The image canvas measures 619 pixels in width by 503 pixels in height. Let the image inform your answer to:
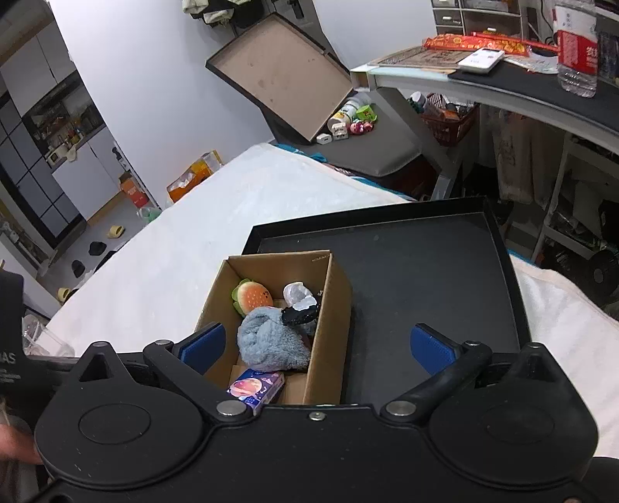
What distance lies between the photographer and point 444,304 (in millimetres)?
339

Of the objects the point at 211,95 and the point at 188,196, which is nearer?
the point at 188,196

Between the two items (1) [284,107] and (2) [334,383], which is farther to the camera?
(1) [284,107]

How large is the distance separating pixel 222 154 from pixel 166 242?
1.153 meters

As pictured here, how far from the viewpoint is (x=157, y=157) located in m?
1.396

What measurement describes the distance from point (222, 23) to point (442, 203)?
1390 mm

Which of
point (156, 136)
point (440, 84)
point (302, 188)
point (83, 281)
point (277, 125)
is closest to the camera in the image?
point (440, 84)

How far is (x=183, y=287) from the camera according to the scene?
510 mm

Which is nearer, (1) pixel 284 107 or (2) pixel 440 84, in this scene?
(2) pixel 440 84

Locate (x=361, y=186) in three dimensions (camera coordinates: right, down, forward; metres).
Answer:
(0.084, -0.131, 0.536)

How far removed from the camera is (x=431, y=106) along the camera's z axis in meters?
0.555

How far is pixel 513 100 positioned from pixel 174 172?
166.4 centimetres

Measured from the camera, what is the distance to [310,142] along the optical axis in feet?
2.618

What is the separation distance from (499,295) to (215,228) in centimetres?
55.5

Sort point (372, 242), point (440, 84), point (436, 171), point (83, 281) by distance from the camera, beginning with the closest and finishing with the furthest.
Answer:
point (440, 84)
point (372, 242)
point (436, 171)
point (83, 281)

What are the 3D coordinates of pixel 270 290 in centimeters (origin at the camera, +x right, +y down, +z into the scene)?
(-6.4, 4.9, 39.6)

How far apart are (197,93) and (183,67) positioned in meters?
0.184

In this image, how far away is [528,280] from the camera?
305 millimetres

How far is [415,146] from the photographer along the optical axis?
609 millimetres

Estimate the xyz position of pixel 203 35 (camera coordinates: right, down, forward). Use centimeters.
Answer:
(-63.9, -124.0, 118.1)

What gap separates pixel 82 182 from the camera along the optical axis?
6.432 ft

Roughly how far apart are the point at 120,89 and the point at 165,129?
1.225 ft

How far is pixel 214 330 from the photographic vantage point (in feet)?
0.382
